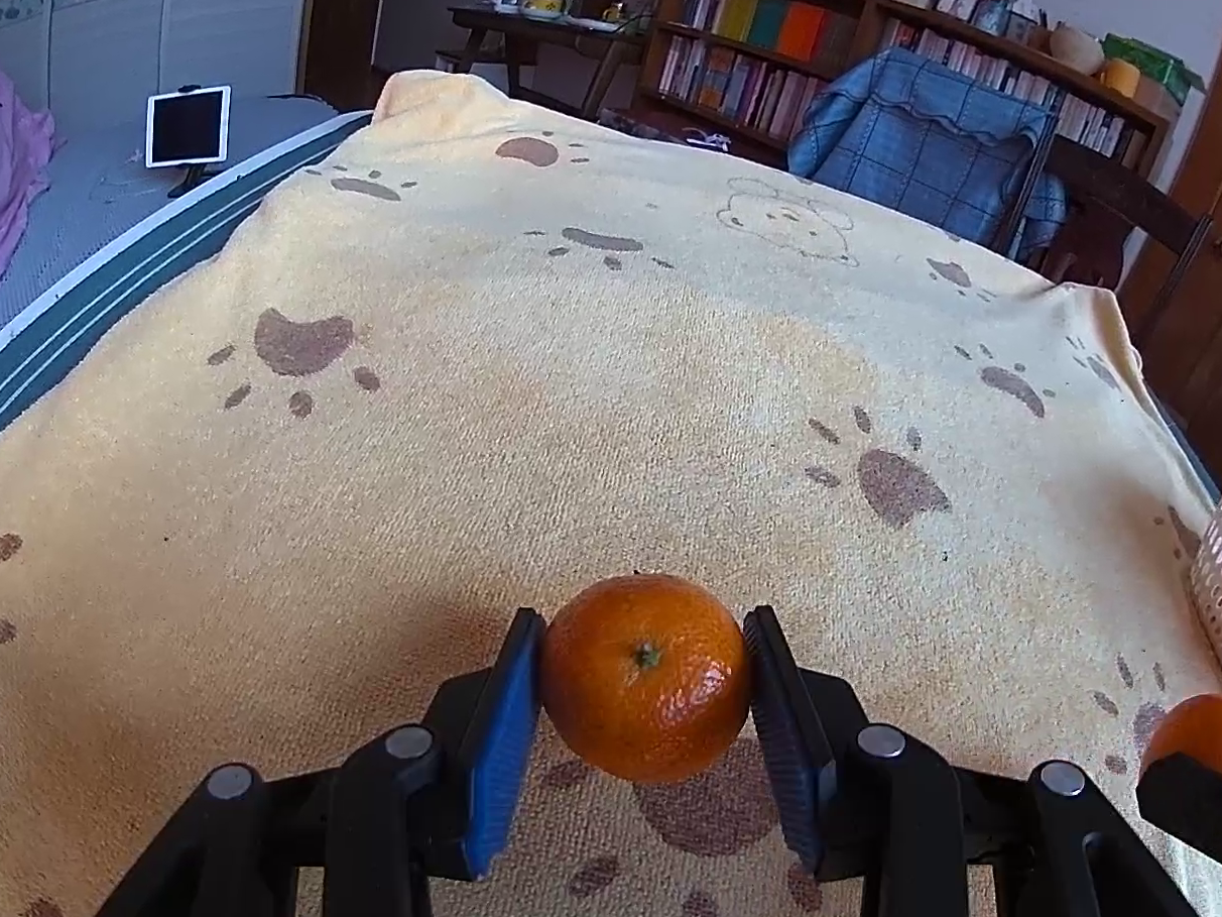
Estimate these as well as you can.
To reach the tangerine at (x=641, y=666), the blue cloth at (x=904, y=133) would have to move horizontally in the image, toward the left.
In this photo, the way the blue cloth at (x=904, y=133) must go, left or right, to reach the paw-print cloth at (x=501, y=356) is left.
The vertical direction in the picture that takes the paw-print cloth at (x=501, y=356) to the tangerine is down.
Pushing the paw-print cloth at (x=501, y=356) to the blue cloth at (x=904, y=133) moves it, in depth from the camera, farther
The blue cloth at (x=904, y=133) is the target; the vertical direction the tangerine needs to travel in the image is up.
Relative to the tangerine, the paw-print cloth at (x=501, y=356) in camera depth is farther.
